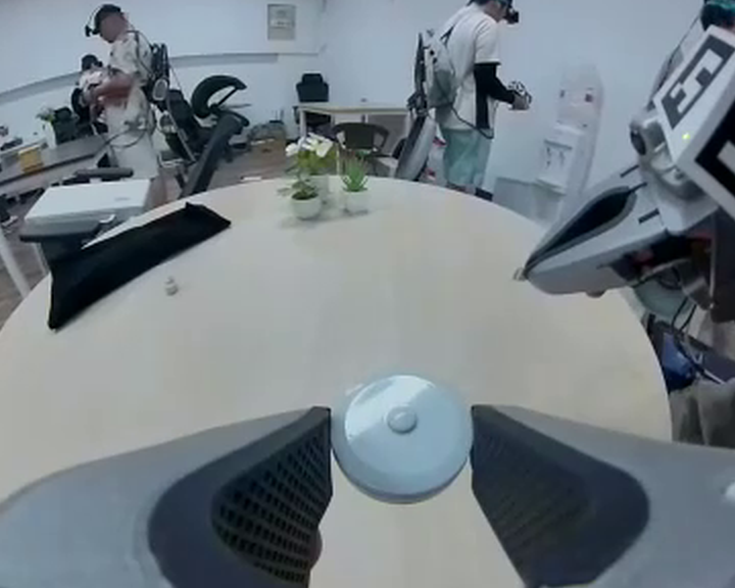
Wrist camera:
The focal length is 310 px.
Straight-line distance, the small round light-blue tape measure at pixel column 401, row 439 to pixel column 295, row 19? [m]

5.71 m

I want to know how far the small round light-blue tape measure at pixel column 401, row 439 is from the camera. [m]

0.12 m

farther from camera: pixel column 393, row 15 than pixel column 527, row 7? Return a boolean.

True

